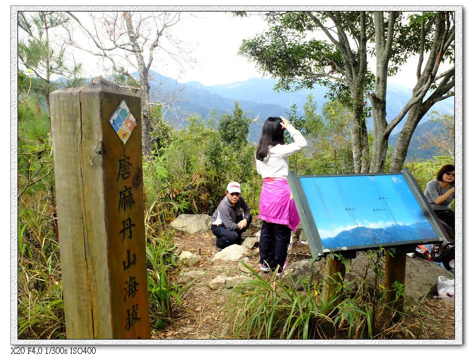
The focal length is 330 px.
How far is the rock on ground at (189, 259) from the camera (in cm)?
349.2
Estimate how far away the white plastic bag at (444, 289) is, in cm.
275.6
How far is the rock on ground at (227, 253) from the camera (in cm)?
365.0
